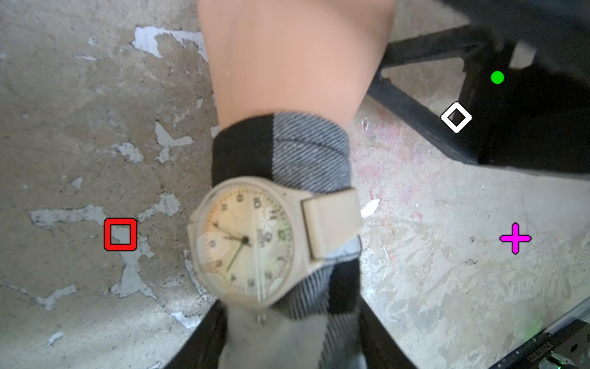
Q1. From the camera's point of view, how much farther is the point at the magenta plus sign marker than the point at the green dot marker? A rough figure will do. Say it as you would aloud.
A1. Thirteen centimetres

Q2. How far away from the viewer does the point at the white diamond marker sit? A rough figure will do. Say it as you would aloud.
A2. Eleven centimetres

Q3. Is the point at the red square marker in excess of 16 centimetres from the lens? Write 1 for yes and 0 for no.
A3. 0

